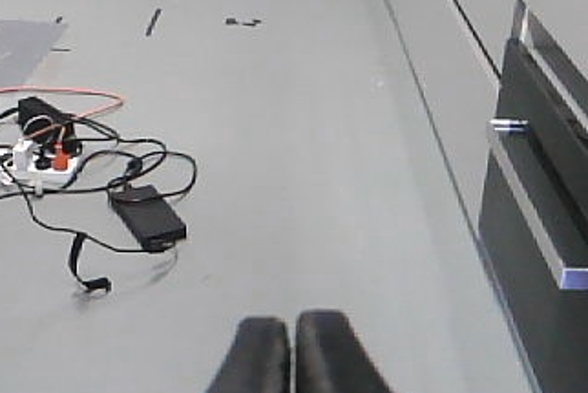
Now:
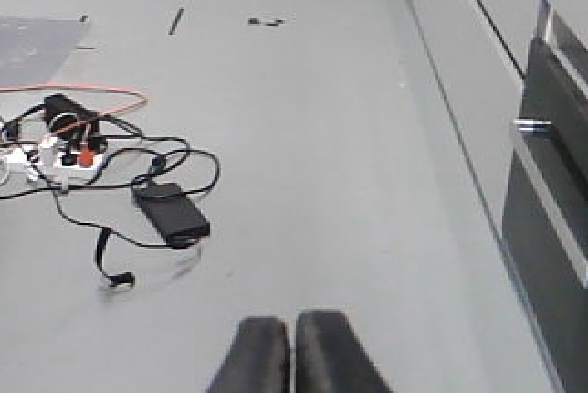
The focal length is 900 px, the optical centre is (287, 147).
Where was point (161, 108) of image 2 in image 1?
[137, 110]
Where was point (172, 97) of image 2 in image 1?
[149, 99]
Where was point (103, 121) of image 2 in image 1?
[78, 124]
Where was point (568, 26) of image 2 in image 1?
[543, 25]
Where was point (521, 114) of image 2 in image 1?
[497, 114]
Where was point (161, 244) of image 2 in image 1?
[137, 248]
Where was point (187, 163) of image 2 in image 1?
[163, 165]
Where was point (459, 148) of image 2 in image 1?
[437, 148]
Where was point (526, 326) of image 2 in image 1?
[504, 326]
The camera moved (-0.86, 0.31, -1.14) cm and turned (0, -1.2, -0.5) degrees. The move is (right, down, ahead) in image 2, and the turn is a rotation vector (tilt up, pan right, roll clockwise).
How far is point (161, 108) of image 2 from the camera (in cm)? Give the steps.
Match in image 1: (137, 110)
Lens distortion: small
With the camera's turn undone = (137, 110) rotated by (0, 1.2, 0.5) degrees = (157, 109)
Parallax in x = 157 − 161 = -4 px, too small to triangulate
Depth ≈ 240.8 cm
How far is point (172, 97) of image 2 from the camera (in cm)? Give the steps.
Match in image 1: (149, 99)
Lens distortion: small
With the camera's turn undone = (149, 99) rotated by (0, 1.2, 0.5) degrees = (169, 98)
Parallax in x = 169 − 172 = -3 px, too small to triangulate
Depth ≈ 247.3 cm
